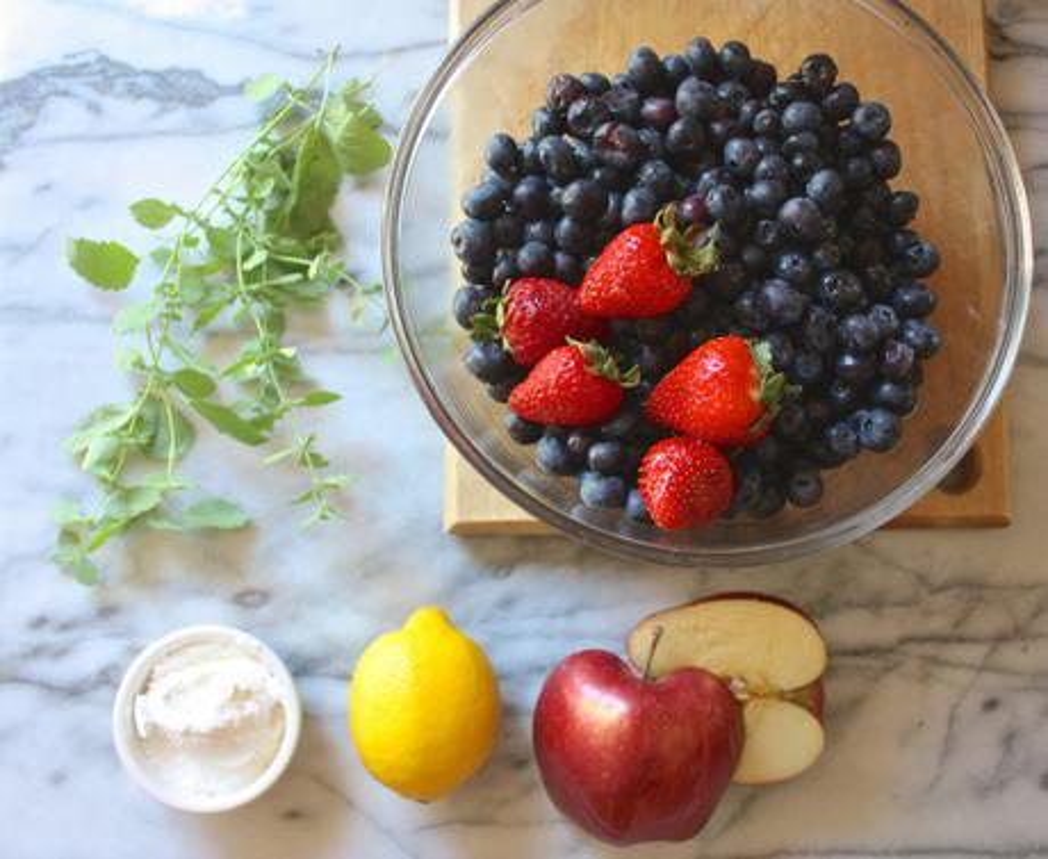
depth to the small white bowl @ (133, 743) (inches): 31.1
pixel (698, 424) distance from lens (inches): 27.6
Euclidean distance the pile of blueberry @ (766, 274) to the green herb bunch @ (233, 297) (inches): 8.6
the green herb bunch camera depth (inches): 31.5
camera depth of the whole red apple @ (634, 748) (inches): 30.0
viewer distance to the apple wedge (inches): 31.1
